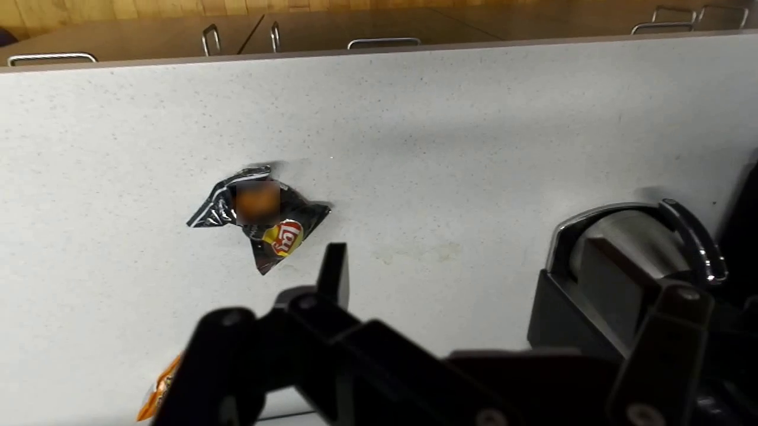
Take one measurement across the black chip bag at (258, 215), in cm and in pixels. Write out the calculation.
Physical size ~ 12.4 cm
Endpoints: (214, 186), (300, 244)
Apparent size = sqrt((300 - 214)**2 + (244 - 186)**2) = 104 px
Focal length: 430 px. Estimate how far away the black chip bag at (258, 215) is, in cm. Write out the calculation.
Depth = focal length * physical size / apparent size = 430 * 12.4 / 104 = 51.3 cm
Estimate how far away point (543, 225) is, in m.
0.667
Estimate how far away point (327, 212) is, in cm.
56.7
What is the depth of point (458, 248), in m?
0.663
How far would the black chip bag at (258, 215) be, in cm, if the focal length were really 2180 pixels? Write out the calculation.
Depth = focal length * physical size / apparent size = 2180 * 12.4 / 104 = 259.9 cm
